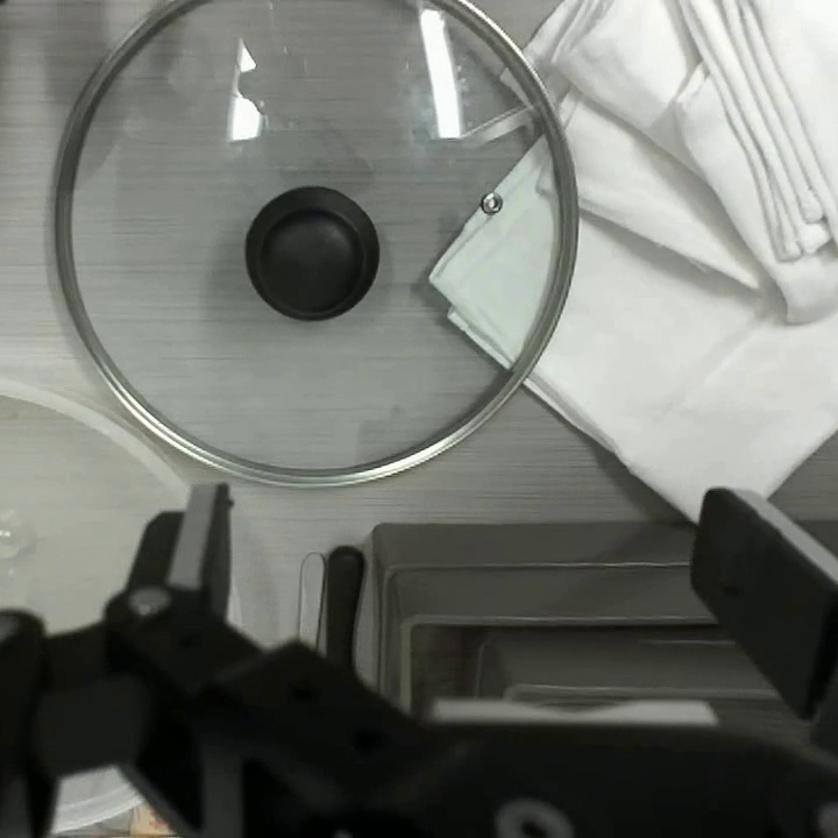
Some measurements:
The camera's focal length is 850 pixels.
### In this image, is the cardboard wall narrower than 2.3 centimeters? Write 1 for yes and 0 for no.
can't see any cardboard wall

